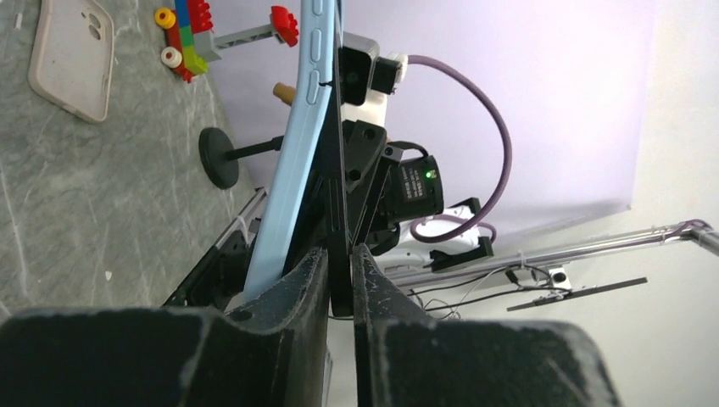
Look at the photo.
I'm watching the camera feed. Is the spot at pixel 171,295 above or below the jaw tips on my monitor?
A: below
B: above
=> A
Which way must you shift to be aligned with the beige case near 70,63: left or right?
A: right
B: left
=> B
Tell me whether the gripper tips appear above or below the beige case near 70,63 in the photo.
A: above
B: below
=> B
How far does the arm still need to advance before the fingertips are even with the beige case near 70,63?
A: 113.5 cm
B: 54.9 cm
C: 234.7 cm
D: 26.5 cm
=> D
